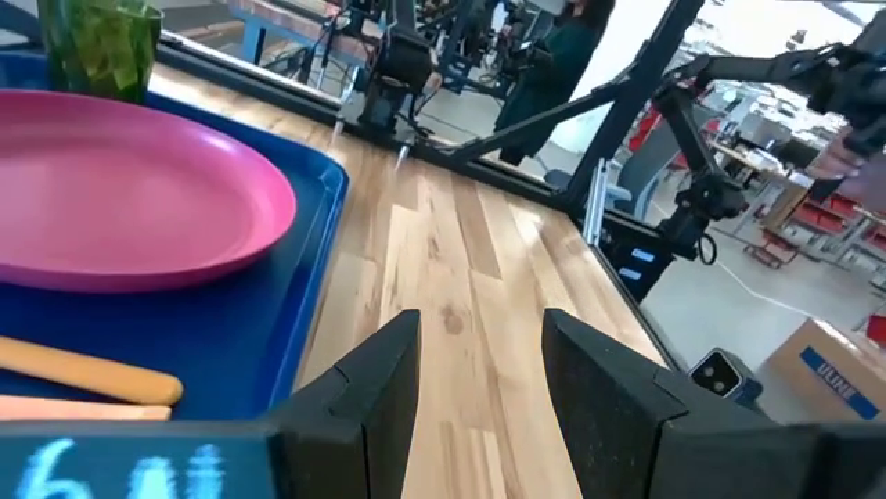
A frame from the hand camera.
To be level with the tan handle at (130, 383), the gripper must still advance 91 millimetres.
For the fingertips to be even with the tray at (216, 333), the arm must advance 150 millimetres.
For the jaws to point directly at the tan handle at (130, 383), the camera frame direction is down.
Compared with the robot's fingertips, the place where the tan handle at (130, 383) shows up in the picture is lower.
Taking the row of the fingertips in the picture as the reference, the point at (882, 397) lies below it.
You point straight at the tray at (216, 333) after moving 156 millimetres to the left and 88 millimetres down.
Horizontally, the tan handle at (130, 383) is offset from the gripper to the left.
